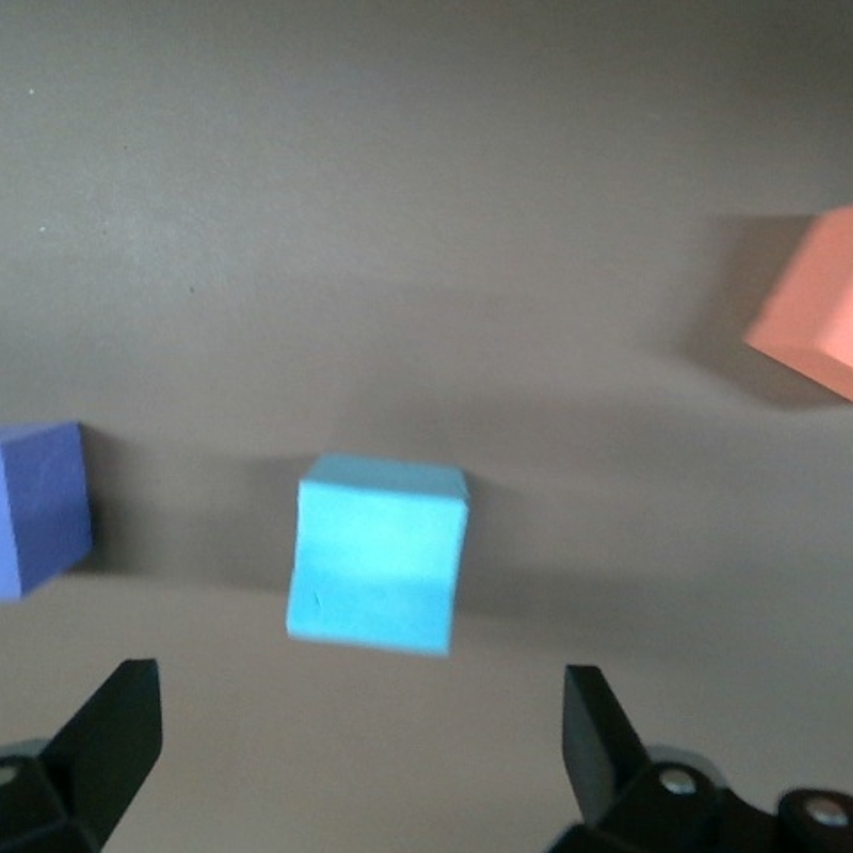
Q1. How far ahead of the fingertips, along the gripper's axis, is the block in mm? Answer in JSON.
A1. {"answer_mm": 94}

